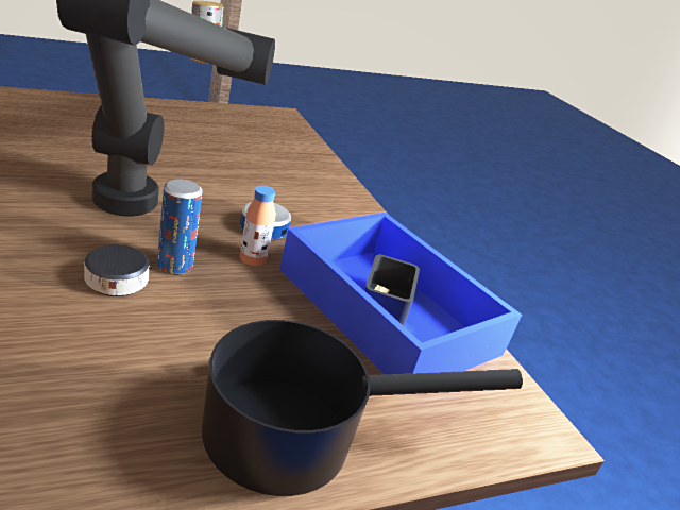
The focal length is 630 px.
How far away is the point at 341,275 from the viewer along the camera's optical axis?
0.879 meters

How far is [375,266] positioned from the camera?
0.959 metres

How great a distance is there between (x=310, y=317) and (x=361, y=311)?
0.091 meters

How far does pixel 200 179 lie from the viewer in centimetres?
120.4

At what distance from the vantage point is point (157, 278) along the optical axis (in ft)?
2.964

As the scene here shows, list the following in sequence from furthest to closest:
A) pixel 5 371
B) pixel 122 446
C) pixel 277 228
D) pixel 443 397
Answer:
pixel 277 228
pixel 443 397
pixel 5 371
pixel 122 446

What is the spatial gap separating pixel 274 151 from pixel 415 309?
0.584 m

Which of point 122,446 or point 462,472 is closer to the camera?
point 122,446

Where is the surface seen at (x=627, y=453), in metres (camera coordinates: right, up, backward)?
(0.956, -0.660, -2.154)

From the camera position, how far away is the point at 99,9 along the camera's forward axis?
762 mm

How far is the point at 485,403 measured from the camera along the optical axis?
83.5 cm

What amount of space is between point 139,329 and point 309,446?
31.3 cm

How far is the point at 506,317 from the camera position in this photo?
88.3 cm

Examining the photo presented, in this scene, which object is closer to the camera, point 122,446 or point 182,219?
point 122,446

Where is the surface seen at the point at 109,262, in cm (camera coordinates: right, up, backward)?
(-31.3, -1.1, -85.1)

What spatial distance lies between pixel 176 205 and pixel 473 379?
45.1 cm

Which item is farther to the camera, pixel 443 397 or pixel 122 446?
pixel 443 397

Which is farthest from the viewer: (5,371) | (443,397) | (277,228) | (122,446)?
(277,228)

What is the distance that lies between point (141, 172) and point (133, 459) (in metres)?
0.532

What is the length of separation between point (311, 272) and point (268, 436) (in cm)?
36.7

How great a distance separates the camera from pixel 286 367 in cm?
76.3

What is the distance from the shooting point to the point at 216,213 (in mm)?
1105

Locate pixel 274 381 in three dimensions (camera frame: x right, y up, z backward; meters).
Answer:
(-0.080, -0.155, -0.773)
